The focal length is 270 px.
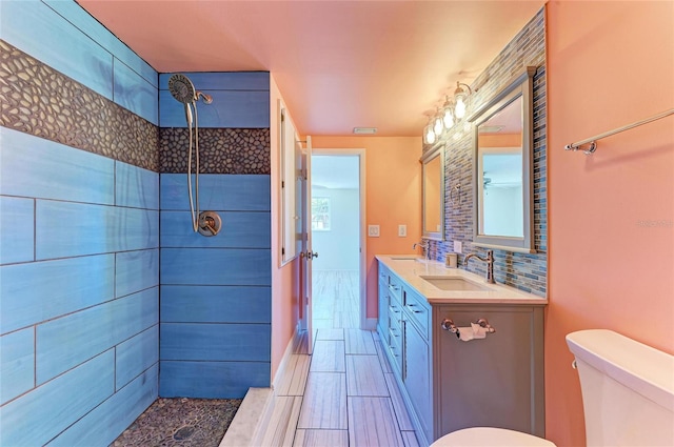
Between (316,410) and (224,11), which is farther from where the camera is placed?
(316,410)

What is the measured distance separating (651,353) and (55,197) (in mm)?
2093

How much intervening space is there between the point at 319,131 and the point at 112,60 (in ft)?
6.04

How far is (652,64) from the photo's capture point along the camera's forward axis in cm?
83

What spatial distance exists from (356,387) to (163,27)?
248 centimetres

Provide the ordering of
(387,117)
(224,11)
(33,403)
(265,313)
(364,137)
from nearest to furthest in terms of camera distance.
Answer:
(33,403)
(224,11)
(265,313)
(387,117)
(364,137)

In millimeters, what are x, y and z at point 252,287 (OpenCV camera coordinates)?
(-535, 406, 1688)

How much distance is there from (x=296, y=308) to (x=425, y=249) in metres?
1.49

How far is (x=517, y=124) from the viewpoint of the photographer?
1.45 meters

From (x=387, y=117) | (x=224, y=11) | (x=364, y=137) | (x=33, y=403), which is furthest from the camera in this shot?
(x=364, y=137)

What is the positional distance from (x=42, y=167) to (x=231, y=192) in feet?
2.65

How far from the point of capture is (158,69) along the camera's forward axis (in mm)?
1675

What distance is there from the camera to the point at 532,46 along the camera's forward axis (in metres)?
1.33

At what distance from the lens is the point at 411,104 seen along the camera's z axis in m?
2.20

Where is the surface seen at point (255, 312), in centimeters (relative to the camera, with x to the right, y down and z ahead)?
(-52, 57, 169)

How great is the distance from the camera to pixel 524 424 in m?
1.26

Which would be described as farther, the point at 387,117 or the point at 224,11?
the point at 387,117

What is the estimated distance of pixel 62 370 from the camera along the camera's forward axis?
1.07m

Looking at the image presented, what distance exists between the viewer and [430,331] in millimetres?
1303

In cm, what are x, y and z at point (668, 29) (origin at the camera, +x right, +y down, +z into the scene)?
(98, -57, 79)

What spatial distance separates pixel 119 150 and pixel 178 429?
1.50m

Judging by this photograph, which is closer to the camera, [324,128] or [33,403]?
[33,403]

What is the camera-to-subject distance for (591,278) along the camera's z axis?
3.42 ft
